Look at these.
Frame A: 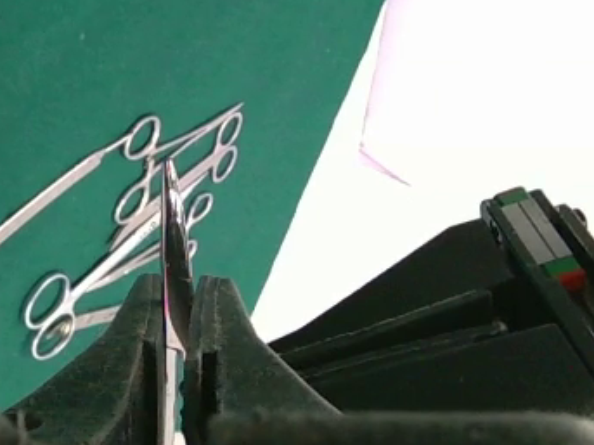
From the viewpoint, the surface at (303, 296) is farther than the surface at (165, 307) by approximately 66.5 centimetres.
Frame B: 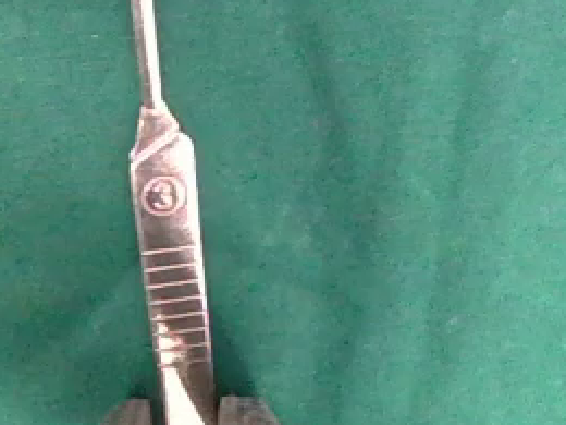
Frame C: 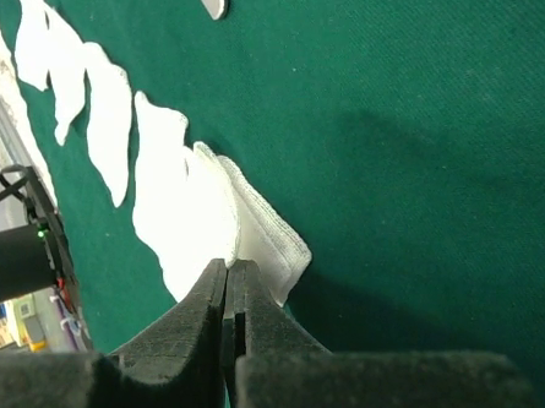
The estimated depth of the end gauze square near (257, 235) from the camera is 14.7 centimetres.
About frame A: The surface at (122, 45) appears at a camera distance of 28.6 centimetres.
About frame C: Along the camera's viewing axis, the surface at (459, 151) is 9.0 centimetres out.
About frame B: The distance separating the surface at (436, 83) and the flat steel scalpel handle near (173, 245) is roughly 4.4 centimetres.
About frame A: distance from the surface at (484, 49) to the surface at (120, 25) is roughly 47.0 centimetres
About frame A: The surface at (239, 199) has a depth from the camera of 51.7 centimetres.
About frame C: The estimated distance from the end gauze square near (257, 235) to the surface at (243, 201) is 1.2 centimetres.
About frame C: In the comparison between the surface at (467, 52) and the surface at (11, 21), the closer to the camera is the surface at (467, 52).
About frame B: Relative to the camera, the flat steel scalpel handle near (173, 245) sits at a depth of 12.8 centimetres.
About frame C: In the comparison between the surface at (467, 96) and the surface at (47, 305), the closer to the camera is the surface at (467, 96).
